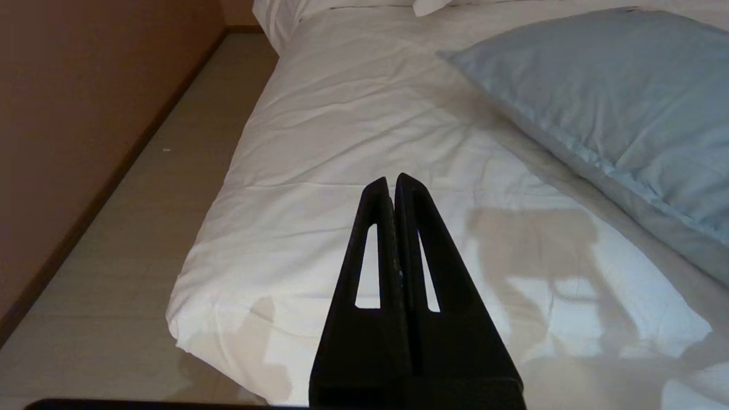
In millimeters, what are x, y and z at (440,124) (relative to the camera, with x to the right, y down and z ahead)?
(117, -125, 607)

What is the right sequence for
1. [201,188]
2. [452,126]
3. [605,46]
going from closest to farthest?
[605,46] → [452,126] → [201,188]

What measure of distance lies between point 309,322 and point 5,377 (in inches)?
43.48

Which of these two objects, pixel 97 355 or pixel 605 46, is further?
pixel 97 355

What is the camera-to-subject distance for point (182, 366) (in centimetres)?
100.8

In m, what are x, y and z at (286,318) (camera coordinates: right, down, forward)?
(-0.086, 0.125, 0.428)

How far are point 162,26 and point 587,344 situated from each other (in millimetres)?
2000

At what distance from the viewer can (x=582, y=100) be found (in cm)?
45.4

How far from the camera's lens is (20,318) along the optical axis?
1.098 meters

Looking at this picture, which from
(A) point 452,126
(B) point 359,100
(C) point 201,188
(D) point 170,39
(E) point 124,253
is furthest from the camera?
(D) point 170,39

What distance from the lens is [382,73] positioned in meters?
0.734

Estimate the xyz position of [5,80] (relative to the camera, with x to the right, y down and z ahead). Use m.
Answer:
(-0.963, -0.334, 1.021)

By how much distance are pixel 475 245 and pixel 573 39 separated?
0.967ft

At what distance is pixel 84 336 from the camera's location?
1067 millimetres

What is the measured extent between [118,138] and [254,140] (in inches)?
46.54

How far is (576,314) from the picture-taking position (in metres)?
0.396

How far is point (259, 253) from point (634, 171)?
16.39 inches

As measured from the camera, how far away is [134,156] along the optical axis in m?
1.558

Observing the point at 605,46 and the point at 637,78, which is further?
the point at 605,46

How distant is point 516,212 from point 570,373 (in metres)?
0.180

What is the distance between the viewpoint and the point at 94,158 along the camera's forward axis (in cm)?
135.3

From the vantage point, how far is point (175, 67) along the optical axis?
185.3 cm

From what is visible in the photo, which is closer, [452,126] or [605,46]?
[605,46]
